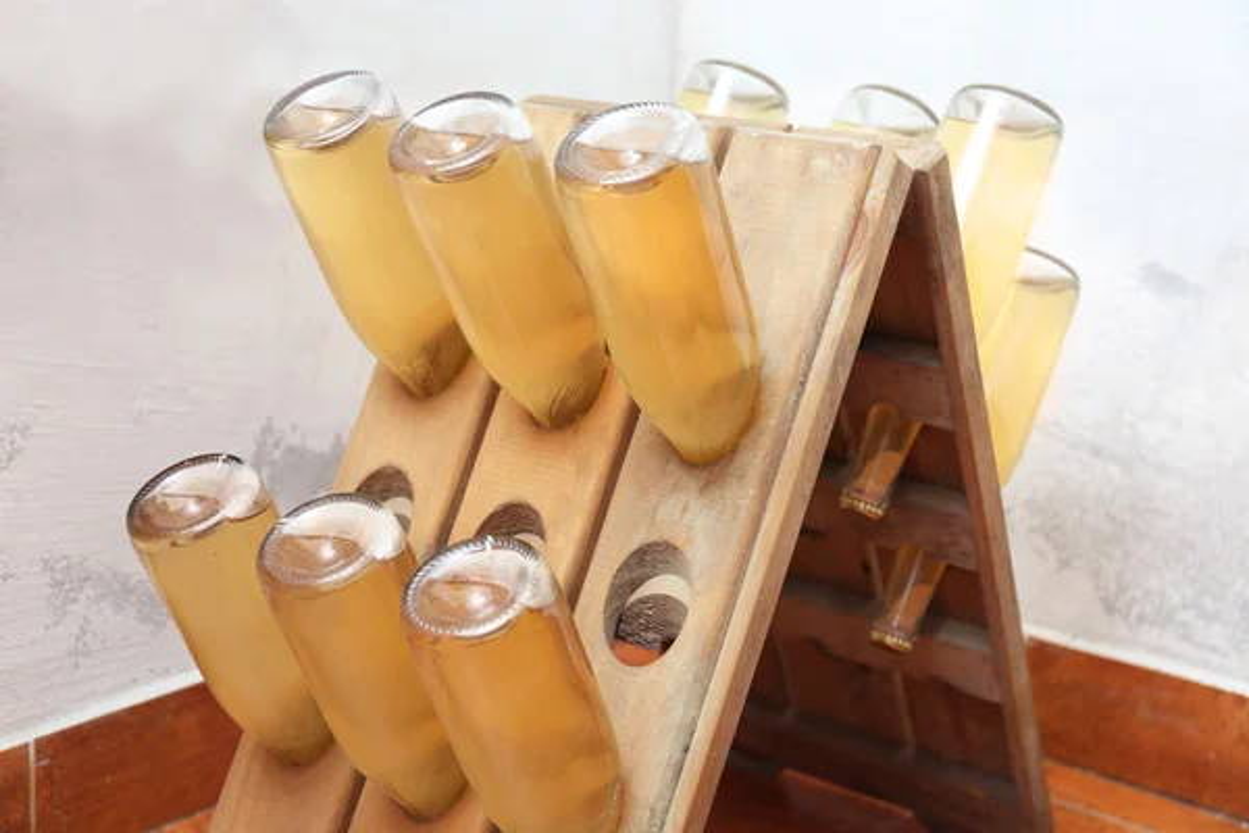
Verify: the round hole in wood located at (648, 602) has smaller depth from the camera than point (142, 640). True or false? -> true
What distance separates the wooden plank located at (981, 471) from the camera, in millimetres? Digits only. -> 1343
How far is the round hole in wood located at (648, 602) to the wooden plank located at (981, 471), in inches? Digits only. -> 9.7
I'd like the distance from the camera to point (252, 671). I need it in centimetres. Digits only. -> 121.5
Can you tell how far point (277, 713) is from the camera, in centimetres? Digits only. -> 124.1
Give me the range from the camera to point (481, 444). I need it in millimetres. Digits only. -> 1290
